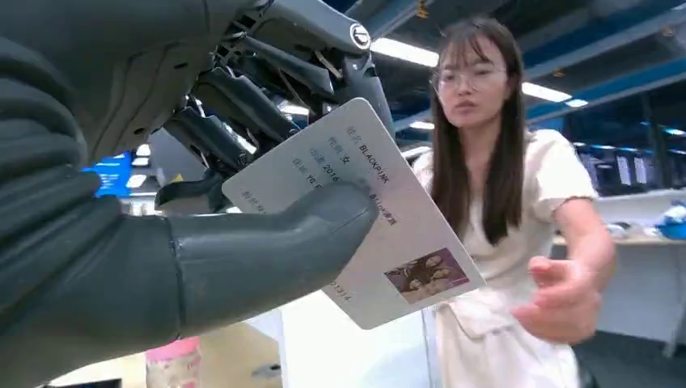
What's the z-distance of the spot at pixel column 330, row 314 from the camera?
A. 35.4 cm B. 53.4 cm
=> A
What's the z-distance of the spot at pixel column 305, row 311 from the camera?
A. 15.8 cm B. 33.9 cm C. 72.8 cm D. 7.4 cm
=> B
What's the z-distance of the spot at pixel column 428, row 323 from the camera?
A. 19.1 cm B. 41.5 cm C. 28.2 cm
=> B
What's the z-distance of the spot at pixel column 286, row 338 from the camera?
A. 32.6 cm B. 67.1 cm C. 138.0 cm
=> A
